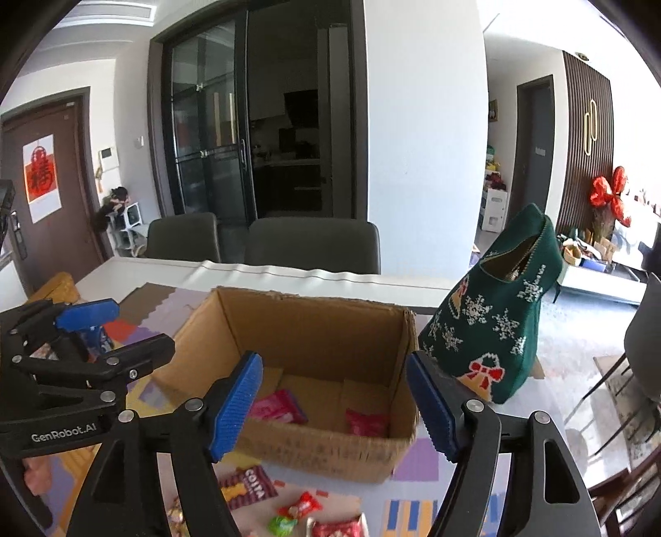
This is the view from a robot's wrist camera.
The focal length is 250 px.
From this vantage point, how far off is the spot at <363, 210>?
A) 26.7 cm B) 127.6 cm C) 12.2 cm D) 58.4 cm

B) 127.6 cm

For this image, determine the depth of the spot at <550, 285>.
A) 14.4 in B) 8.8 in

B) 8.8 in

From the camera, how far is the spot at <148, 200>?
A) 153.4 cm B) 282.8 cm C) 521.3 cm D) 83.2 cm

A) 153.4 cm

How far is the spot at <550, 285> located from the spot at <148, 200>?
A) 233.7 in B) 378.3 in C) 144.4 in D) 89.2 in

D) 89.2 in

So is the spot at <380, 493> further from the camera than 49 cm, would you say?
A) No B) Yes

A) No

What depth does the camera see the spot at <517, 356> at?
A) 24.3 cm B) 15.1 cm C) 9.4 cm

A) 24.3 cm

